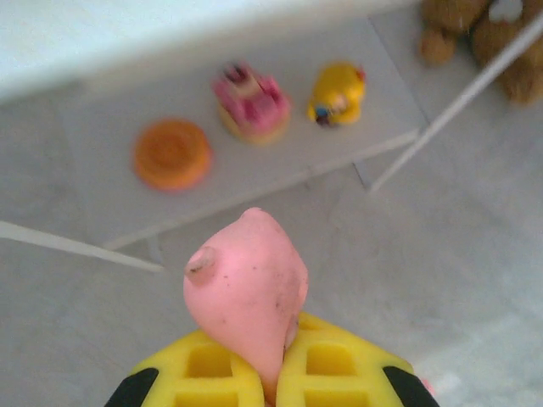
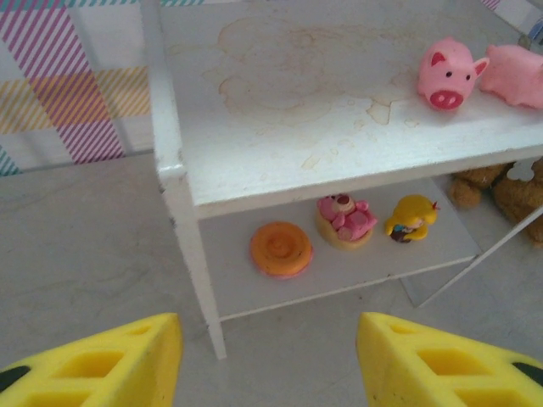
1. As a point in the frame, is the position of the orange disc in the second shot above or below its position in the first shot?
below
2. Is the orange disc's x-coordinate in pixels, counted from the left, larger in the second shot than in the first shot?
yes
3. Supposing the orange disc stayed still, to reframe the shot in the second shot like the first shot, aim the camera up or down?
down
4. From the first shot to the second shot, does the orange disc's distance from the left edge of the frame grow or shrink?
grow
